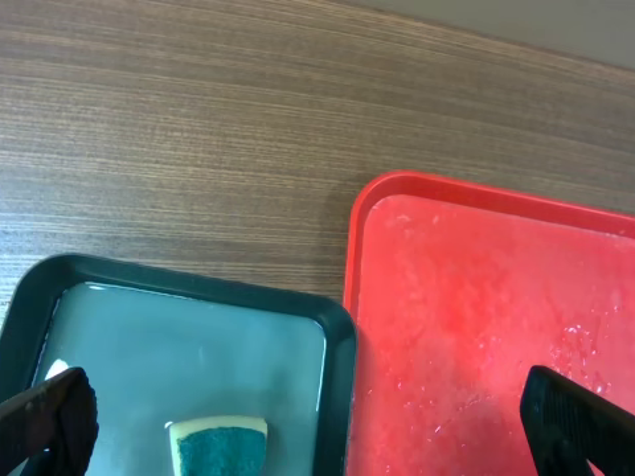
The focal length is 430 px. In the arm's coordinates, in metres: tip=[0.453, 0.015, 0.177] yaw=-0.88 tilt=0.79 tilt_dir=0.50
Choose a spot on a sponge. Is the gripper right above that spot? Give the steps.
Sponge: pixel (218, 443)
Where the gripper would land: (248, 381)
Error right in the picture ≈ -0.015 m
Error up in the picture ≈ -0.031 m
Picture right, in the arm's axes = (cos(yaw), sin(yaw)) = (cos(-0.88), sin(-0.88)) = (0.637, -0.771)
Picture up, in the arm's axes = (-sin(yaw), cos(yaw)) = (0.771, 0.637)
Move = error right * picture right + error up * picture up = -0.015 * (0.637, -0.771) + (-0.031) * (0.771, 0.637) = (-0.033, -0.008) m
Goal = tip + move = (0.453, 0.015) + (-0.033, -0.008) = (0.420, 0.007) m
Length of the move = sqrt((-0.033)^2 + (-0.008)^2) = 0.034 m
Lined up (within 0.02 m)? 0.034 >= 0.02, so no
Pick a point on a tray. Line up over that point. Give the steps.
Tray: pixel (195, 345)
Where the gripper would land: (248, 381)
Error right in the picture ≈ -0.034 m
Error up in the picture ≈ 0.022 m
Picture right, in the arm's axes = (cos(yaw), sin(yaw)) = (cos(-0.88), sin(-0.88)) = (0.637, -0.771)
Picture up, in the arm's axes = (-sin(yaw), cos(yaw)) = (0.771, 0.637)
Move = error right * picture right + error up * picture up = -0.034 * (0.637, -0.771) + 0.022 * (0.771, 0.637) = (-0.005, 0.040) m
Goal = tip + move = (0.453, 0.015) + (-0.005, 0.040) = (0.448, 0.055) m
Length of the move = sqrt((-0.005)^2 + 0.040^2) = 0.040 m
Lined up already (within 0.02 m)? 0.040 >= 0.02, so no
